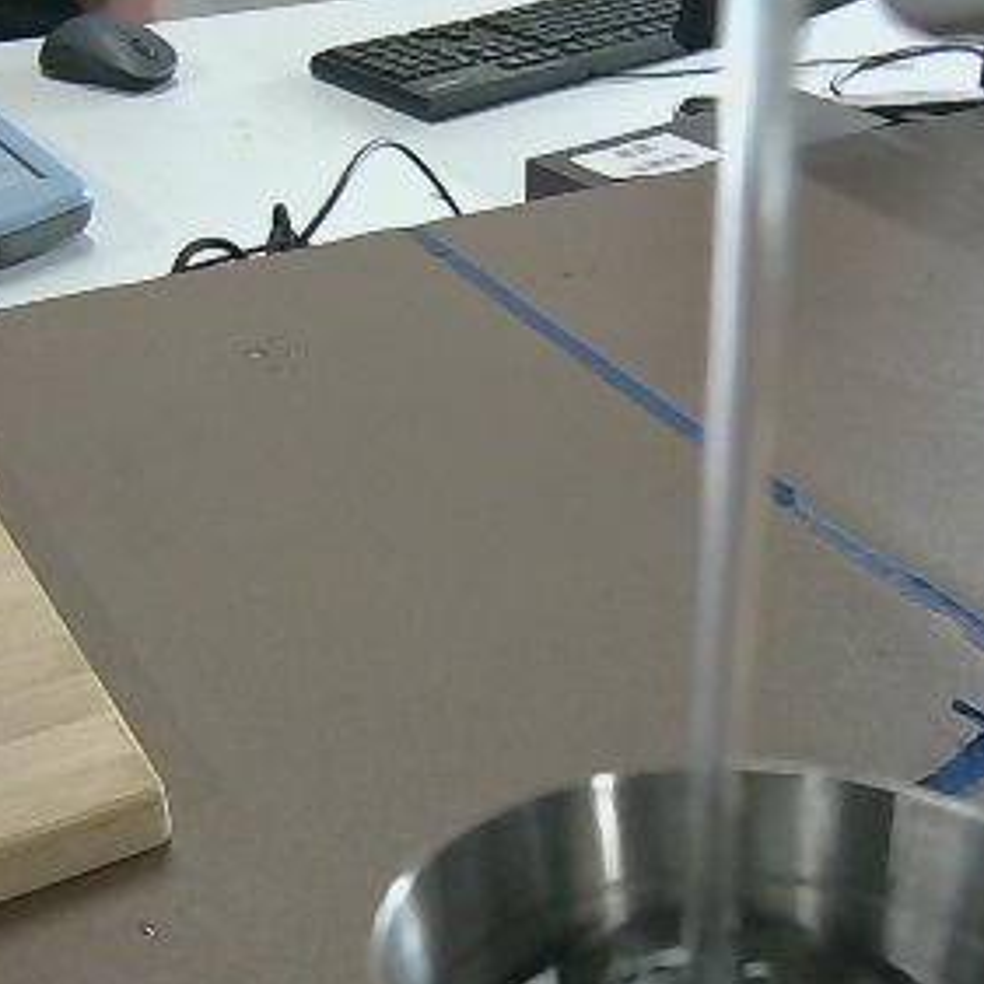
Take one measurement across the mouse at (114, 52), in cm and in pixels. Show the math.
True size ≈ 9.5 cm
Edges: (45, 41), (176, 63)
Size in the image = √((176 - 45)² + (63 - 41)²) = 133 px
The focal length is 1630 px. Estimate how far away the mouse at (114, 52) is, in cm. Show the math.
Depth = focal length × true size / size in the image = 1630 × 9.5 / 133 = 116.4 cm
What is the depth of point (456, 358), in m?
0.621
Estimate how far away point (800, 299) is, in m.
0.684
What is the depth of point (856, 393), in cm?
61.3
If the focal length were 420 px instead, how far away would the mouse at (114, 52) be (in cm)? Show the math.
Depth = focal length × true size / size in the image = 420 × 9.5 / 133 = 30.0 cm
